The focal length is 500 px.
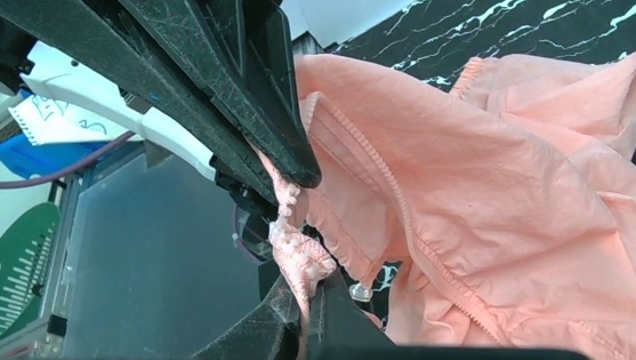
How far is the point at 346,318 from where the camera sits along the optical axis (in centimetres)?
9.6

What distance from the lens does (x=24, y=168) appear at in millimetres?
886

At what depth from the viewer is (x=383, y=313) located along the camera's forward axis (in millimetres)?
472

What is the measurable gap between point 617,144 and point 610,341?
7.21 inches

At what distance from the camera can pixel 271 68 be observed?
0.573 feet

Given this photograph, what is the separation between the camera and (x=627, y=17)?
48.7 cm

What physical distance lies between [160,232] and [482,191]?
1.837ft

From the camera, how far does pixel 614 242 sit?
1.123 ft

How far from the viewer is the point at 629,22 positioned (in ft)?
1.588

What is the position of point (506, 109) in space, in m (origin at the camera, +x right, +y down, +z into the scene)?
(0.186, -0.069, 0.486)

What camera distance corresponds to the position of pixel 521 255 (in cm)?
33.9

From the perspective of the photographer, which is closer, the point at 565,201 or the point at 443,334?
the point at 565,201

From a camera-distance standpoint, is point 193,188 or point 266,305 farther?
point 193,188

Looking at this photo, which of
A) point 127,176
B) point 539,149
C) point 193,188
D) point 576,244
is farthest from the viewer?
point 127,176

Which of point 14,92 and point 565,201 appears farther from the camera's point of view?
point 14,92

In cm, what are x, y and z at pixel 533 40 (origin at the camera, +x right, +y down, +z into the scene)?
(23.5, -15.1, 53.9)

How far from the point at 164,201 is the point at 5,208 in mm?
1946

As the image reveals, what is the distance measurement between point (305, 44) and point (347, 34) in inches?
2.93

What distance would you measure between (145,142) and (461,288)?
26.74 inches

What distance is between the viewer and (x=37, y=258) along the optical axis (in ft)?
4.244

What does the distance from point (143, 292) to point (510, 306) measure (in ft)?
1.697

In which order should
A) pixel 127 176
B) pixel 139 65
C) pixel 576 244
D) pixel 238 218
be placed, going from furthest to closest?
1. pixel 127 176
2. pixel 238 218
3. pixel 576 244
4. pixel 139 65

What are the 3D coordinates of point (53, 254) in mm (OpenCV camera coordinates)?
(-478, 135, 901)
